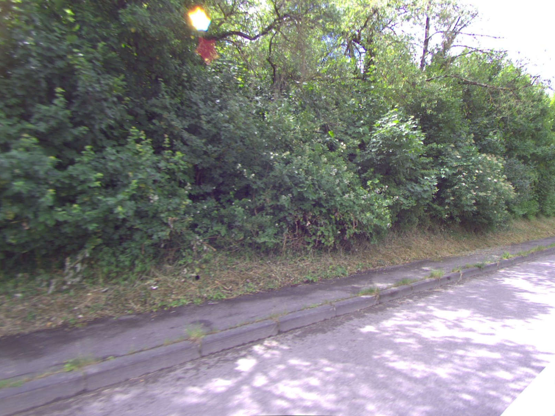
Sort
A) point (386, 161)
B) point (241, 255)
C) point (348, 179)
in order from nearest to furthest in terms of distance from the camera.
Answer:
1. point (241, 255)
2. point (348, 179)
3. point (386, 161)

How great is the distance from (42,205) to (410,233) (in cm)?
895

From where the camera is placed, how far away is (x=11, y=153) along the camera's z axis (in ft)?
12.7

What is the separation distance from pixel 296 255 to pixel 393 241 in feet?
11.5

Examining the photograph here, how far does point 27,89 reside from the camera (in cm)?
414

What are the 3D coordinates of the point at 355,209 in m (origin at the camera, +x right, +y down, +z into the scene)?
(1.70, 0.04, 7.40)

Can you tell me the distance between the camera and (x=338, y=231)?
7333mm

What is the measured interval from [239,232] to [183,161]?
1708mm

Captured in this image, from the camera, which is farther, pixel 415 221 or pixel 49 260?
pixel 415 221

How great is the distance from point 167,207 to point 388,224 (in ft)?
16.6

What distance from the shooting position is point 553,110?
1875 centimetres

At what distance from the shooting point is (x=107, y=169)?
4.68m

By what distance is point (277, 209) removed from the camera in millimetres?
6782

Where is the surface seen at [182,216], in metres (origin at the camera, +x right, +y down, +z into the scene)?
(-1.68, 0.14, 6.20)

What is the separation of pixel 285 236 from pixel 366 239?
2.75m

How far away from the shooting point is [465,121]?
13.3 meters

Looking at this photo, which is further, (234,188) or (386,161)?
(386,161)

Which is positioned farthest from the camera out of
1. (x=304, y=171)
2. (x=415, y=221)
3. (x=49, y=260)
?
(x=415, y=221)

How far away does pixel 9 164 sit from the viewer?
3553mm

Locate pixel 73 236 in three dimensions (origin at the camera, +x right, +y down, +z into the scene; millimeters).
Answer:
(-2634, 360, 4597)

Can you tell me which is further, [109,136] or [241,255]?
[241,255]

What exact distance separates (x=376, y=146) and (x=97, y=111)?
19.3ft

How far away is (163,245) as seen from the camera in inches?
226
